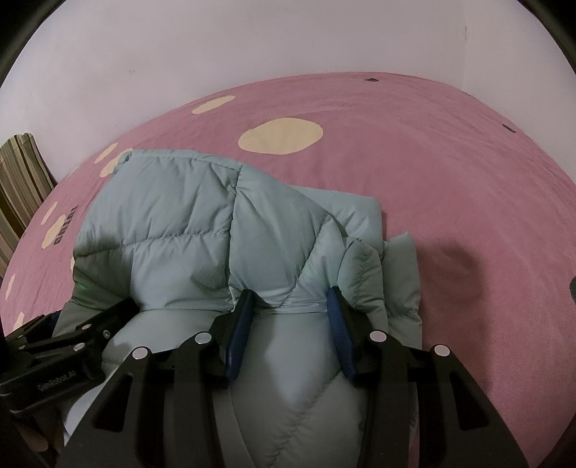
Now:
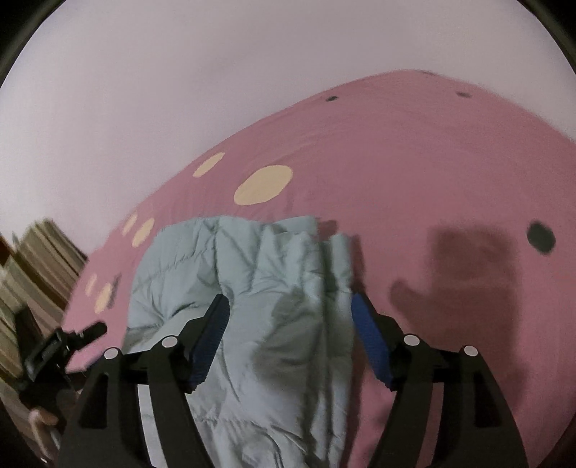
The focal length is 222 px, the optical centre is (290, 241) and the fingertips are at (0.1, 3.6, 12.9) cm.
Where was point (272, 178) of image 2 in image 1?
[294, 131]
